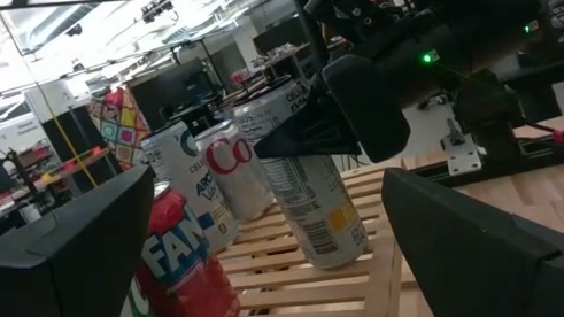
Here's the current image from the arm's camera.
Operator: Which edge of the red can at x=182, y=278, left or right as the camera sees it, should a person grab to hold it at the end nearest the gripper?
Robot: right
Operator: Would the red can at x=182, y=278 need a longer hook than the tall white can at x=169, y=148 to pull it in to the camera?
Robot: no
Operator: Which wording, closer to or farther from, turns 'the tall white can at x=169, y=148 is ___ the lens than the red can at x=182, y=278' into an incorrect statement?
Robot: closer to
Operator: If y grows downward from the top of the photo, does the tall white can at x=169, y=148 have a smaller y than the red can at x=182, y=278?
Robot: yes
